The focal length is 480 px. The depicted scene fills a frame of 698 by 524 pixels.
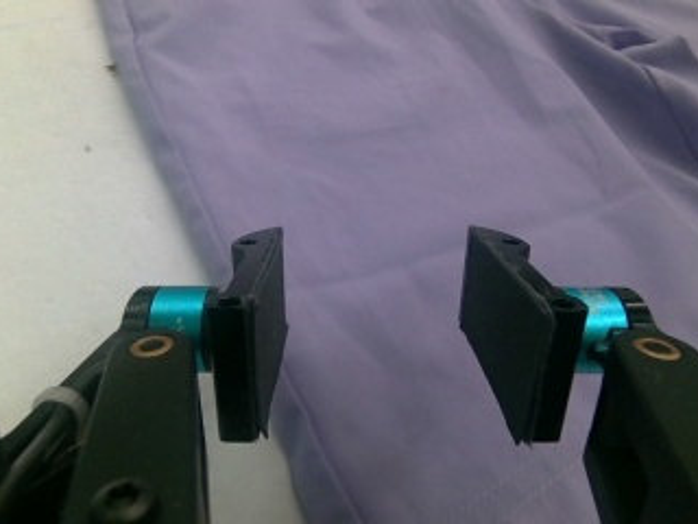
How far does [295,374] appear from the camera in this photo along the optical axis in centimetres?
12.1

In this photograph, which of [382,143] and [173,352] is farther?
[382,143]

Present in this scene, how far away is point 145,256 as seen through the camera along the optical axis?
13.1 centimetres

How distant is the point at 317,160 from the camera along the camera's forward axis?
167 millimetres

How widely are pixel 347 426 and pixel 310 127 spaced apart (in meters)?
0.110

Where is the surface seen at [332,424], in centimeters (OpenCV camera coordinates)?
(-0.4, 4.0, 11.5)

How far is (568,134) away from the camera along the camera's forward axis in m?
0.206

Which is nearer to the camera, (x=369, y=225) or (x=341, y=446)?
(x=341, y=446)

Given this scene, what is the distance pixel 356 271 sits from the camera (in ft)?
0.470

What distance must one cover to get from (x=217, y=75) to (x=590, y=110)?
0.164m

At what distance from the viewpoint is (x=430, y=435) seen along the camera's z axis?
0.119m

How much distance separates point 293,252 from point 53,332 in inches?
2.60

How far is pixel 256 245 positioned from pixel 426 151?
4.21 inches

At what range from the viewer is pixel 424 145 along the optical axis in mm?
184

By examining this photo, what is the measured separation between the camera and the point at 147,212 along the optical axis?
0.458ft

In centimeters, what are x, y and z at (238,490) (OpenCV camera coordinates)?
(-2.4, 5.0, 10.3)

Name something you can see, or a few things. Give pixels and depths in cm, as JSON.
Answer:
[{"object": "lilac cloth", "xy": [439, 164], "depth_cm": 17.9}]
